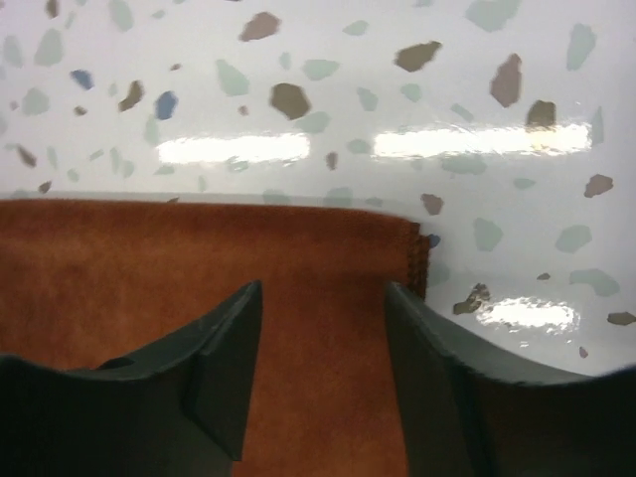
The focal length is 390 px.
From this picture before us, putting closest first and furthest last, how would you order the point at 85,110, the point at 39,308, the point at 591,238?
the point at 591,238, the point at 85,110, the point at 39,308

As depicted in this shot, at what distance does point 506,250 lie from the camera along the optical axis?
17.4 centimetres

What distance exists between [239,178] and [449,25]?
120mm

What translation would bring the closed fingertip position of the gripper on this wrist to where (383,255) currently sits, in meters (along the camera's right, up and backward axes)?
(0.027, 0.013, -0.025)

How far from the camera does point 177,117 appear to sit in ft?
0.680

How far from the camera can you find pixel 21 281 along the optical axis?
24.5cm

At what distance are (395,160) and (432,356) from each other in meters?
0.116

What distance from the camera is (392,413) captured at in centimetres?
18.9

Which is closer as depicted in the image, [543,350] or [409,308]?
[409,308]

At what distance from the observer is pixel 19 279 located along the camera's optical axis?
0.245 meters

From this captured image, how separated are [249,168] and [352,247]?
0.069 m

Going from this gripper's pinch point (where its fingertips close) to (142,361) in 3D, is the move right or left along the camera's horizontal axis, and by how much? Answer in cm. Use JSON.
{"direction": "left", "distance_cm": 3.4}

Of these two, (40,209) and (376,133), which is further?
(40,209)

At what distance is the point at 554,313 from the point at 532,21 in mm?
124

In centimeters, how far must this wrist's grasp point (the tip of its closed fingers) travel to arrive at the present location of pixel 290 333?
5.6

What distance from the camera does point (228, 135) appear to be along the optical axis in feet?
0.661

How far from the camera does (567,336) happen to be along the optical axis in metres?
0.173

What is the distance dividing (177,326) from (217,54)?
0.146 m

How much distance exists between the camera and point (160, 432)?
61mm

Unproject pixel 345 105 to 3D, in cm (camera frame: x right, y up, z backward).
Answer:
(0.9, 6.5, -18.3)

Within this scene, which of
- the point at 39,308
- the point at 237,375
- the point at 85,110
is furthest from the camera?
the point at 39,308

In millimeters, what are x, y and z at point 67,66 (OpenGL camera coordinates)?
(-148, 102, -221)

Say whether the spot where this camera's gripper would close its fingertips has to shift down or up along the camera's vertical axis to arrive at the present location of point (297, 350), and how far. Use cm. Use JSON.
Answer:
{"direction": "down", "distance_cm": 3.5}

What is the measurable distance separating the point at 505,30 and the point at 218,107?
137 millimetres

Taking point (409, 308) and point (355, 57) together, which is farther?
point (355, 57)

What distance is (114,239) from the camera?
21.7cm

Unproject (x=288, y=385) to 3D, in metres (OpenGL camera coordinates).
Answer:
(-0.019, -0.072, -0.201)
